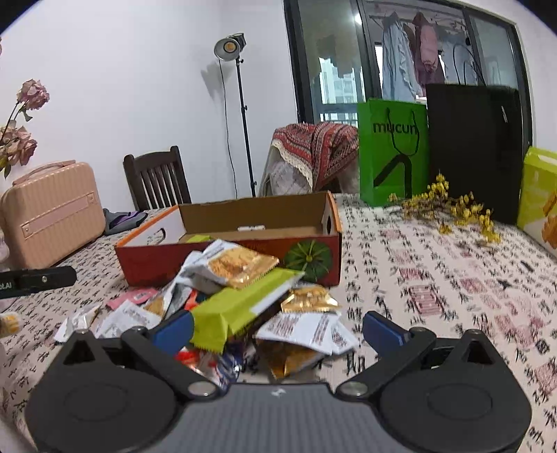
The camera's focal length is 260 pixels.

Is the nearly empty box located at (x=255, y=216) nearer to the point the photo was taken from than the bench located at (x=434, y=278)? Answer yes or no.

No

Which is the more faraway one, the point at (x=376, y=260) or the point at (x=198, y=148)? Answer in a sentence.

In this photo, of the point at (x=376, y=260) and the point at (x=198, y=148), the more distant one is the point at (x=198, y=148).

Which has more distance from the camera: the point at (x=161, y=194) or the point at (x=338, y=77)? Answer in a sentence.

Given the point at (x=338, y=77) and the point at (x=161, y=194), the farther one from the lens is the point at (x=338, y=77).

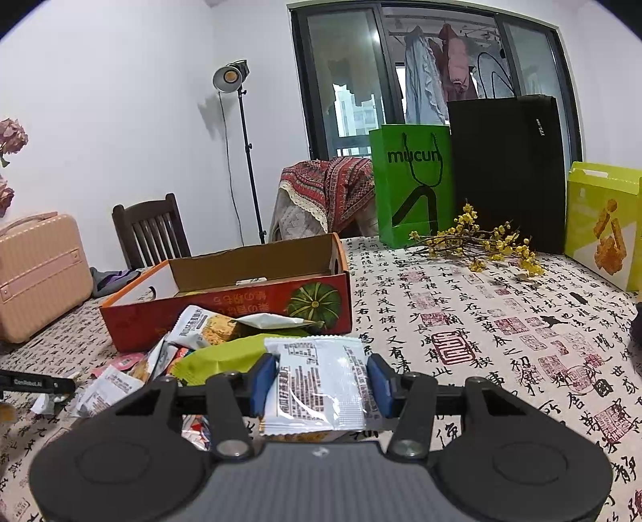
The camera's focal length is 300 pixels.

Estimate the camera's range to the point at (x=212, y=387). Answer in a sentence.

The image puts the point at (x=212, y=387) at a depth of 8.4 cm.

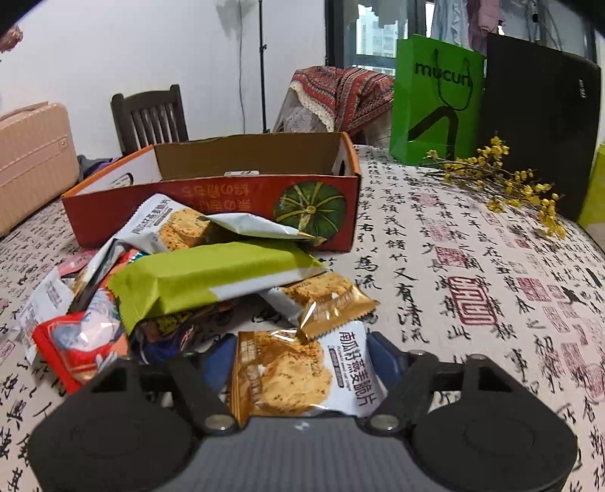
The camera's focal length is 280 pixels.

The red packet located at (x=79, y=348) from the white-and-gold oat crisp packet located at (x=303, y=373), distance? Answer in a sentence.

The red packet located at (x=79, y=348) and the white-and-gold oat crisp packet located at (x=303, y=373) are 11.1 cm apart.

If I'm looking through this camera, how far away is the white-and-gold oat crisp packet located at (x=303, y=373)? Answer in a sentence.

From the viewpoint of this photo, the white-and-gold oat crisp packet located at (x=303, y=373) is 12.2 cm away.

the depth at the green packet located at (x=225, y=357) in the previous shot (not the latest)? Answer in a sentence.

The range from the camera to the green packet located at (x=225, y=357) in the previous shot (not the latest) is 20.9 cm.

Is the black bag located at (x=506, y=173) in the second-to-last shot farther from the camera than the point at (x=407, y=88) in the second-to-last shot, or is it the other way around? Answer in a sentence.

Comparing the point at (x=407, y=88) in the second-to-last shot and the black bag located at (x=506, y=173) in the second-to-last shot, the more distant object is the point at (x=407, y=88) in the second-to-last shot.

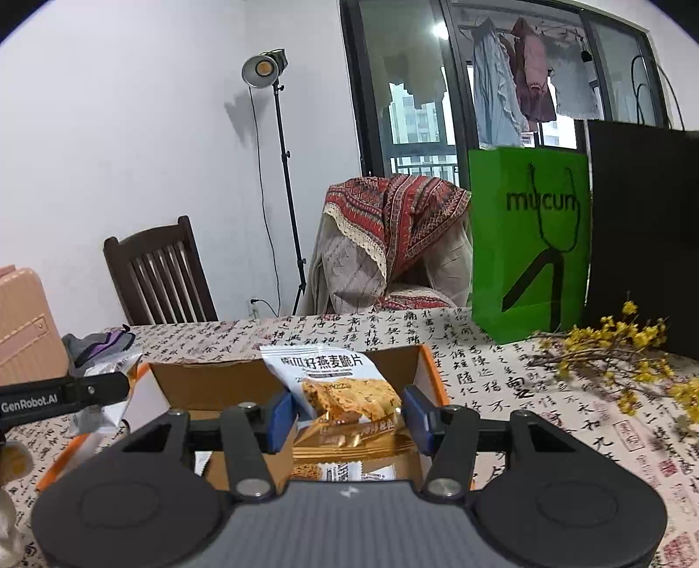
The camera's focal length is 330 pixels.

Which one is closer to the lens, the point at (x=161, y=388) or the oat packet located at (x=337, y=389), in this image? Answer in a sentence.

Looking at the point at (x=161, y=388) and the oat packet located at (x=337, y=389), the camera sits closer to the oat packet located at (x=337, y=389).

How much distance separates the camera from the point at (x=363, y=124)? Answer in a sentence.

The point at (x=363, y=124) lies at roughly 160.2 cm from the camera.

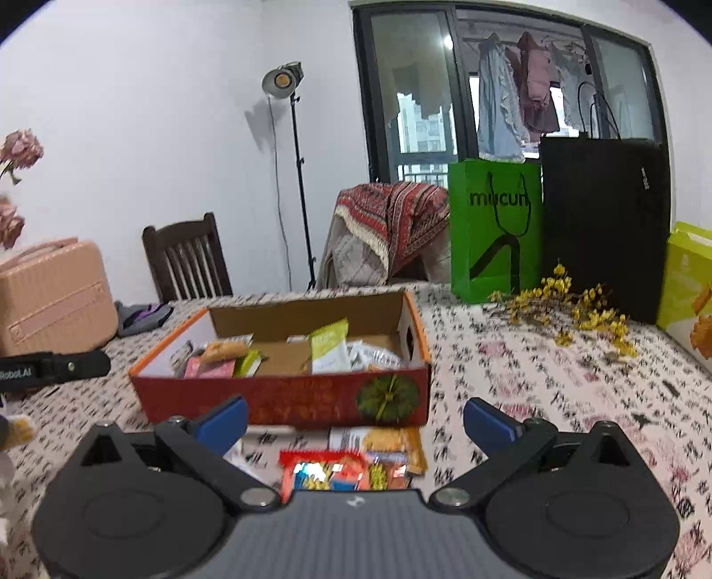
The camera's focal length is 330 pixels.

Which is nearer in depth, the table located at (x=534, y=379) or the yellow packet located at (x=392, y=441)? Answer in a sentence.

Comparing the table located at (x=534, y=379) and the yellow packet located at (x=392, y=441), the smaller distance from the camera belongs to the yellow packet.

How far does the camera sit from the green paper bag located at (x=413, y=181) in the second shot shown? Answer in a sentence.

Judging by eye, the green paper bag located at (x=413, y=181) in the second shot shown is 57.7 cm from the camera.

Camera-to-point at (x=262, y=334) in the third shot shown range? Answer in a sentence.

From where the picture was taken, the point at (x=262, y=334) in the third shot shown is about 13.8 cm away.

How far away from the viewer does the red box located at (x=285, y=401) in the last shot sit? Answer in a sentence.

From where the picture was taken, the red box located at (x=285, y=401) in the last shot is about 29.8 cm away.

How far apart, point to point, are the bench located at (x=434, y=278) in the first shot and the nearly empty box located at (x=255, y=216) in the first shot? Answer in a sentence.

A string stretched from the bench located at (x=434, y=278) in the first shot to the nearly empty box located at (x=255, y=216) in the first shot would measure 35.9 cm.

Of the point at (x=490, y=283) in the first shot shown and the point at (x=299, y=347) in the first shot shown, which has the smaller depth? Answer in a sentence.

Measured from the camera, the closer of the point at (x=490, y=283) in the first shot shown and the point at (x=299, y=347) in the first shot shown is the point at (x=299, y=347) in the first shot shown.

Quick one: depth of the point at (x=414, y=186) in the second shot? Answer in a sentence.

Judging by eye, the point at (x=414, y=186) in the second shot is 58.1 cm from the camera.

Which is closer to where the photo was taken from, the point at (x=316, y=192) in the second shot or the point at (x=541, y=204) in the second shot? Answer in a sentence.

When the point at (x=316, y=192) in the second shot and the point at (x=541, y=204) in the second shot are compared by distance to the camera, the closer is the point at (x=541, y=204) in the second shot.

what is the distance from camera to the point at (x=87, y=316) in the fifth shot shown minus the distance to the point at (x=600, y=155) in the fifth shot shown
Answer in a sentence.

The point at (x=87, y=316) in the fifth shot shown sits deeper in the scene than the point at (x=600, y=155) in the fifth shot shown, by 11.8 cm.

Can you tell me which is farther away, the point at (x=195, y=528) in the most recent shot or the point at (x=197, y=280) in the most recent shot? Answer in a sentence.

Depth comparison of the point at (x=195, y=528) in the most recent shot and the point at (x=197, y=280) in the most recent shot: the farther is the point at (x=197, y=280) in the most recent shot.

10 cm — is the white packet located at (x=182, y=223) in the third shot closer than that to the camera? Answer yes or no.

No

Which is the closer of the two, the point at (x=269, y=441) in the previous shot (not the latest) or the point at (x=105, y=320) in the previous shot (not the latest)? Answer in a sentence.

Of the point at (x=269, y=441) in the previous shot (not the latest) and the point at (x=105, y=320) in the previous shot (not the latest), the one in front from the camera's view is the point at (x=269, y=441) in the previous shot (not the latest).

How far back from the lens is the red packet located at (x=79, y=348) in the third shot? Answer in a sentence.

In camera coordinates, the red packet located at (x=79, y=348) in the third shot has a depth of 10.1 cm.

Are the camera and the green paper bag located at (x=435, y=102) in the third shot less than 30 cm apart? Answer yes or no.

No

